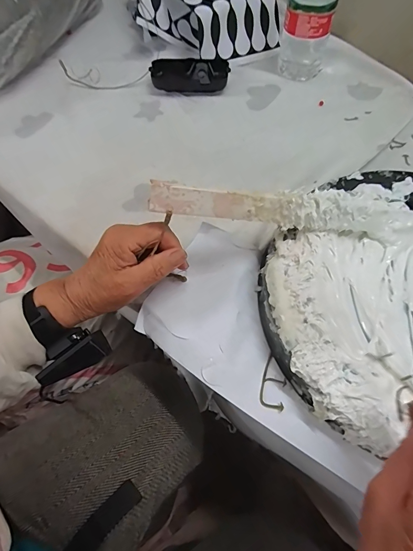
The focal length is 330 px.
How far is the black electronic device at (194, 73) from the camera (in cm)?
49.3
